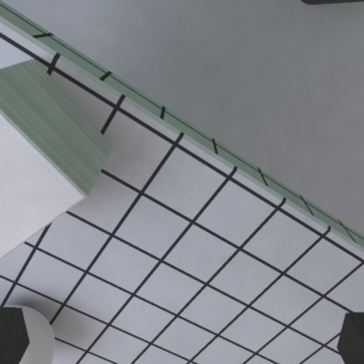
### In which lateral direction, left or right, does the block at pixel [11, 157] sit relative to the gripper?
left

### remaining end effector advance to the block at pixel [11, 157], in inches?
1.6 in

